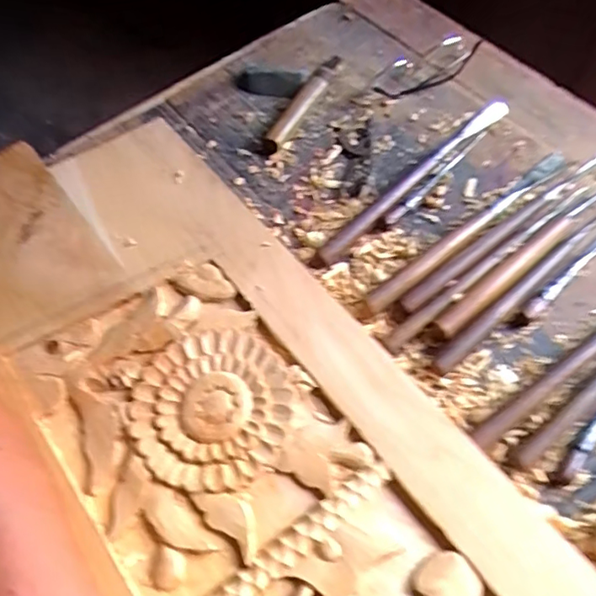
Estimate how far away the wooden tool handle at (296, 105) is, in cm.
56.6
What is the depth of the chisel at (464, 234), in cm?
47.8
